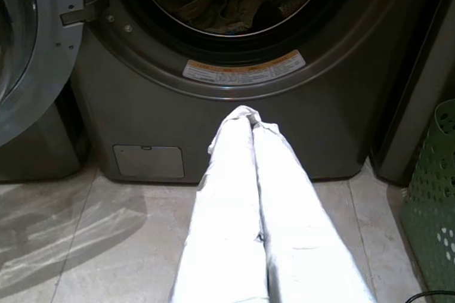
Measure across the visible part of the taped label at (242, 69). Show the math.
True size ≈ 24.5 cm
Endpoints: (183, 75), (305, 63)
Size in the image = √((305 − 183)² + (75 − 63)²) = 123 px
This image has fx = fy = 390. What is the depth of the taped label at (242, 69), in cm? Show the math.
Distance = focal length × true size / size in the image = 390 × 24.5 / 123 = 77.7 cm
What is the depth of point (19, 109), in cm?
65.7
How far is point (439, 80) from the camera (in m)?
0.761
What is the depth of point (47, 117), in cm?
87.9
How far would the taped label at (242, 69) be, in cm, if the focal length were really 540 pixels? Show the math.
Distance = focal length × true size / size in the image = 540 × 24.5 / 123 = 107.6 cm
